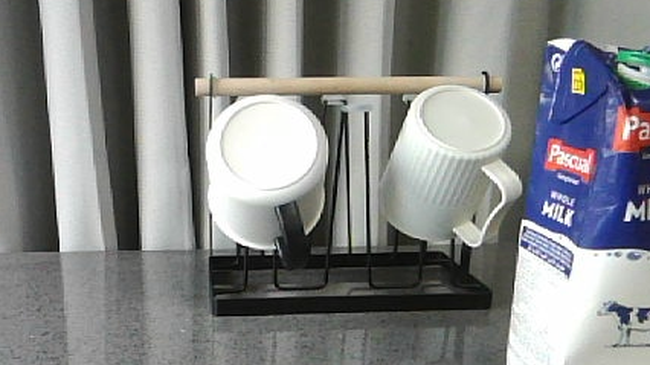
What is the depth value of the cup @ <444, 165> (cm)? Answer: 53.4 centimetres
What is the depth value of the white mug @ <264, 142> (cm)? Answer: 52.0 centimetres
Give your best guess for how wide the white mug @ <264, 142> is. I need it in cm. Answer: 7.8 centimetres
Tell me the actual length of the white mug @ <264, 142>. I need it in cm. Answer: 11.2 centimetres
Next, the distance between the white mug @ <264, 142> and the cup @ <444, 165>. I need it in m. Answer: 0.129 metres
